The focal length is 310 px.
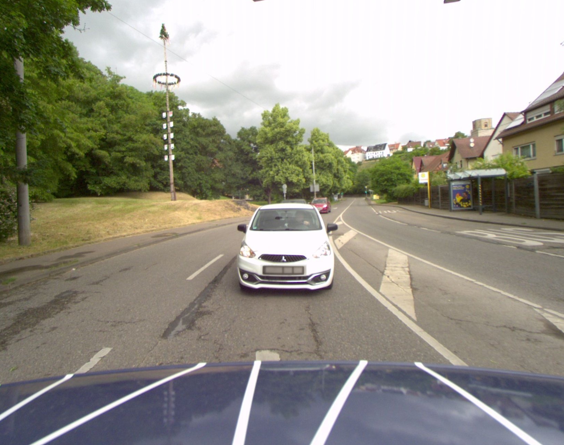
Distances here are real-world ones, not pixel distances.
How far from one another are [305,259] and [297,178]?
1529 inches

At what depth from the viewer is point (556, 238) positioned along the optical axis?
11151 mm

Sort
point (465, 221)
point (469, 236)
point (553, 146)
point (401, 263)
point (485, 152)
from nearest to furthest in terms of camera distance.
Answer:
point (401, 263) → point (469, 236) → point (465, 221) → point (553, 146) → point (485, 152)

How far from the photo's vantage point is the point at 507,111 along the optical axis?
40.8 metres

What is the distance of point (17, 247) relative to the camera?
30.7ft

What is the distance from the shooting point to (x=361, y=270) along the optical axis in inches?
294

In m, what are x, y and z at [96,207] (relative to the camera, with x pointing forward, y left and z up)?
(22.25, 13.90, 1.08)

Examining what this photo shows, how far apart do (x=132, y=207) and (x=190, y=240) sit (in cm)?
1376

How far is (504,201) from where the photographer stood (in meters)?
20.2

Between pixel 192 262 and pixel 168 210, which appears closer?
pixel 192 262

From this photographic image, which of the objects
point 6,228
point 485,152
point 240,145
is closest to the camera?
point 6,228

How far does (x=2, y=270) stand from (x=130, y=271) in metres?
3.23

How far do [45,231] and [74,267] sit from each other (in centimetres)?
725

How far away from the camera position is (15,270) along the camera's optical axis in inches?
295

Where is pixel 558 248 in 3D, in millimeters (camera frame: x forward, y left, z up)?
(9582, -7722, -699)

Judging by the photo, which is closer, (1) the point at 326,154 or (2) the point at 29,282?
(2) the point at 29,282

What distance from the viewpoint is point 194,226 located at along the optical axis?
1911 cm

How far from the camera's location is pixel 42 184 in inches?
319

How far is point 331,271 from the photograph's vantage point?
506 cm

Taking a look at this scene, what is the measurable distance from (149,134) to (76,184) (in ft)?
46.1

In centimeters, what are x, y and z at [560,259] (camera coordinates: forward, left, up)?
(839, -680, -89)

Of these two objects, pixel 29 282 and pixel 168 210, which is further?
pixel 168 210

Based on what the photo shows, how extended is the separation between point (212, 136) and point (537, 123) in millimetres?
47787
